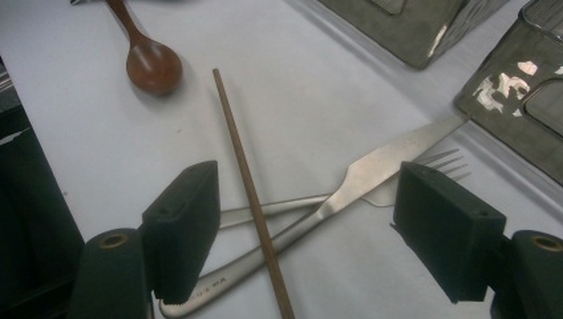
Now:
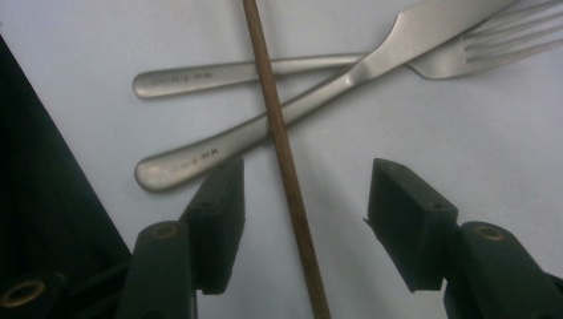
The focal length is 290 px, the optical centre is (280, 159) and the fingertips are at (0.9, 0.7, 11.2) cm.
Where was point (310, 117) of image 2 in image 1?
[294, 245]
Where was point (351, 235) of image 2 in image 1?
out of view
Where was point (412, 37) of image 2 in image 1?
[360, 180]
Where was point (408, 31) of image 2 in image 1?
[356, 176]
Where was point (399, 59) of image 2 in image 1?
[354, 196]
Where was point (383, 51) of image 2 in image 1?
[341, 191]
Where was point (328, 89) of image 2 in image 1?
[306, 222]
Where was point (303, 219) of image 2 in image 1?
out of view
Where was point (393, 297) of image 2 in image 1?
out of view
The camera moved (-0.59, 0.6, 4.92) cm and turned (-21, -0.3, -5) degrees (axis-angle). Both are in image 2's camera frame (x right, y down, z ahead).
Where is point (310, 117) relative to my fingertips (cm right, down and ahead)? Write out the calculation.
Same point in image 1: (294, 245)
Lens distortion: small
Corrected for the turn = (294, 245) rotated by (21, 0.3, 5) degrees = (292, 137)
Disparity in y = 137 - 117 = 20 px
Pixels from centre = 137 - 159 = -22 px
Depth = (focal length * move down - pixels from centre * move ahead) / disparity = (290 * 0.6 - (-22) * 4.92) / 20 = (174 - (-108.24)) / 20 = 282.24 / 20 = 14.1 cm
Right of the camera = (x - centre x) * depth / focal length = (310 - 280) * 14.1 / 290 = 1.5 cm
Down from the camera = (y - centre y) * depth / focal length = (117 - 159) * 14.1 / 290 = -2.0 cm
Offset = (right, down, depth) - fingertips = (1.5, -2.0, 14.1) - (0.9, 0.7, 11.2) = (0.6, -2.7, 2.9) cm
Would the fingertips close on that exact spot? no
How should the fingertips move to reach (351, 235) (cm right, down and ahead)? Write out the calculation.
Same point in image 1: out of view, so can't triangulate
Depth ≈ 13.2 cm
Right of the camera = (x - centre x) * depth / focal length = (351 - 280) * 13.2 / 290 = 3.2 cm
Down from the camera = (y - centre y) * depth / focal length = (235 - 159) * 13.2 / 290 = 3.5 cm
Offset = (right, down, depth) - fingertips = (3.2, 3.5, 13.2) - (0.9, 0.7, 11.2) = (2.3, 2.8, 2.0) cm
Would the fingertips close on that exact spot? no
